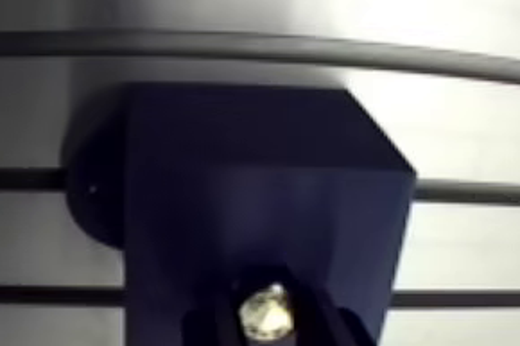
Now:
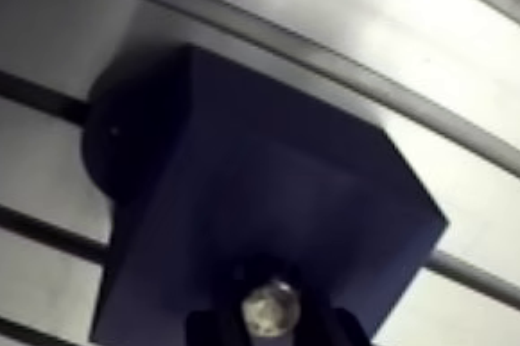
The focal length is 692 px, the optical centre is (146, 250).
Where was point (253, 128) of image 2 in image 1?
[193, 152]
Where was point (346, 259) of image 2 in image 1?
[330, 238]
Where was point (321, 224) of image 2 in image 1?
[292, 216]
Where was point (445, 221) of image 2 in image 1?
[413, 172]
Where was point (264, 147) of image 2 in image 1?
[208, 168]
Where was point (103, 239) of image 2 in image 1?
[119, 283]
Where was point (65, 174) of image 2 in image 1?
[68, 238]
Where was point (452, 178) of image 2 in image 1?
[430, 107]
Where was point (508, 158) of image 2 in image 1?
[480, 66]
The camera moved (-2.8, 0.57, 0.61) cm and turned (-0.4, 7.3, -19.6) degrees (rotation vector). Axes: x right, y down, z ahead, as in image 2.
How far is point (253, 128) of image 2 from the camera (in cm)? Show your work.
Match in image 1: (193, 152)
Lens distortion: small
Corrected for the turn = (193, 152) rotated by (0.4, -7.3, 19.6) degrees = (137, 154)
Disparity in x = 137 − 253 = -116 px
Pixels from centre = 137 − 146 = -9 px
Depth = (focal length × move right − pixels from centre × move ahead) ÷ disparity = (692 × (-2.8) − (-9) × 0.61) ÷ (-116) = (-1937.6 − (-5.49)) ÷ (-116) = -1932.11 ÷ (-116) = 16.7 cm
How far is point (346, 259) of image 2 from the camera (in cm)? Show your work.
Match in image 1: (330, 238)
Lens distortion: too large to triangulate
Depth ≈ 17.4 cm
